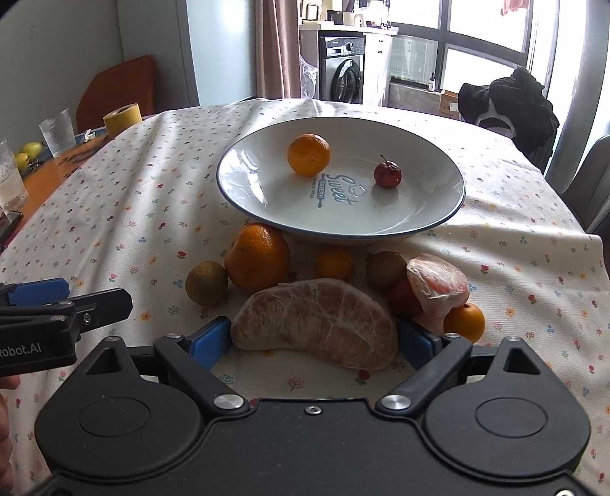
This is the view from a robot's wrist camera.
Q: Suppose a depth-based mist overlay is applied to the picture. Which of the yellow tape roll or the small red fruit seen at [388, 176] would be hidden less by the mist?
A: the small red fruit
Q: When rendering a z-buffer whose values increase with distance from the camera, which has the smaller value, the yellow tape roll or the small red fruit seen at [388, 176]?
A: the small red fruit
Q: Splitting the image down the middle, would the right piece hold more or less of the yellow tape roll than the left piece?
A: less
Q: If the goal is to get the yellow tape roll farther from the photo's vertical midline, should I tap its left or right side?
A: right
